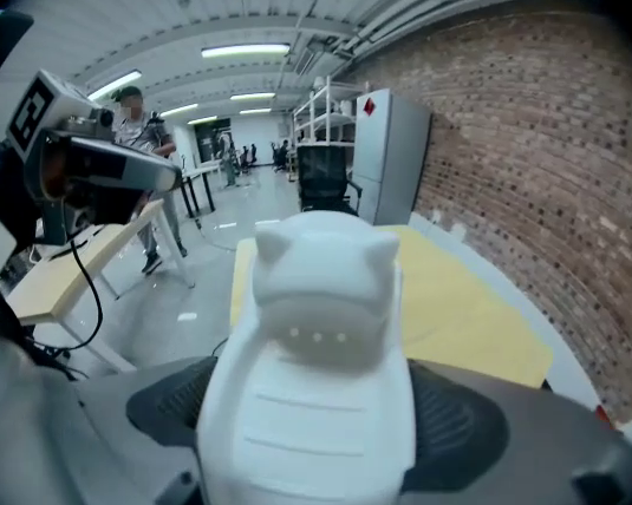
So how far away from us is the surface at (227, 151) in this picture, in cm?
The range from the camera to the surface at (227, 151) is 392.4 cm.
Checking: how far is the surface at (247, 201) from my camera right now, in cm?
Along the camera's viewing axis, the surface at (247, 201) is 321.6 cm out.
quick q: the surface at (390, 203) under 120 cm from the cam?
No.
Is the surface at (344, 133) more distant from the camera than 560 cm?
No.
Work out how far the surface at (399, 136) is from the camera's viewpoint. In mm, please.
Seen from the camera, the surface at (399, 136) lies at a depth of 1371 mm.
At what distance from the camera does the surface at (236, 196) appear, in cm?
The surface at (236, 196) appears at a camera distance of 352.1 cm.
